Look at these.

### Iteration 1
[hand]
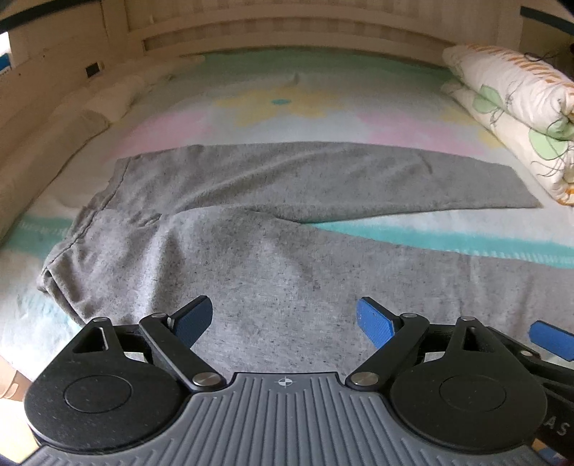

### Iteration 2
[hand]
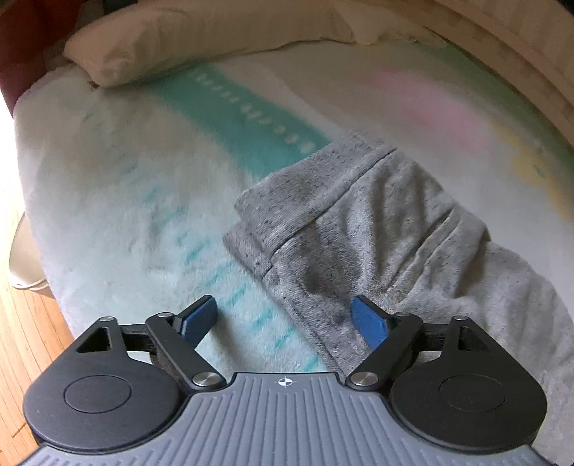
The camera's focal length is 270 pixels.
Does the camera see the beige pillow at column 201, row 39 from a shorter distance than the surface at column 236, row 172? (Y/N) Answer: N
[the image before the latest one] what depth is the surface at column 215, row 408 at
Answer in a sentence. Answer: Seen from the camera, the surface at column 215, row 408 lies at a depth of 5.3 centimetres.
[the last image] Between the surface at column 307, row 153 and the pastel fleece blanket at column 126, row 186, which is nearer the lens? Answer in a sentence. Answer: Depth-wise, of the pastel fleece blanket at column 126, row 186 and the surface at column 307, row 153, the nearer is the pastel fleece blanket at column 126, row 186.
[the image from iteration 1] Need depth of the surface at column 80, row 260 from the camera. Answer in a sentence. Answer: The surface at column 80, row 260 has a depth from the camera of 33.6 centimetres.
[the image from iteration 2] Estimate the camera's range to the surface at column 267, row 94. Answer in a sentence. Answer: The distance from the camera to the surface at column 267, row 94 is 31.7 centimetres.
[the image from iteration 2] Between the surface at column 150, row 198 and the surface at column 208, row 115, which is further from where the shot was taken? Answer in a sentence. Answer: Of the two, the surface at column 208, row 115 and the surface at column 150, row 198, the farther is the surface at column 208, row 115.
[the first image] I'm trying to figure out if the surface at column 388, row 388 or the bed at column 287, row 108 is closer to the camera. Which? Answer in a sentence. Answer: Depth-wise, of the surface at column 388, row 388 and the bed at column 287, row 108, the nearer is the surface at column 388, row 388.
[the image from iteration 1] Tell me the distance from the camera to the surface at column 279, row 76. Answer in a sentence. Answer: By my estimate, the surface at column 279, row 76 is 86.2 centimetres from the camera.
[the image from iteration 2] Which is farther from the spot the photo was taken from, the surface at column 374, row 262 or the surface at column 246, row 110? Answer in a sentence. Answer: Of the surface at column 374, row 262 and the surface at column 246, row 110, the more distant from the viewpoint is the surface at column 246, row 110.
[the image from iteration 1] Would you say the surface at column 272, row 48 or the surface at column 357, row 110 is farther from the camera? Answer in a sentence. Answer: As for the surface at column 272, row 48 and the surface at column 357, row 110, the farther away is the surface at column 272, row 48.
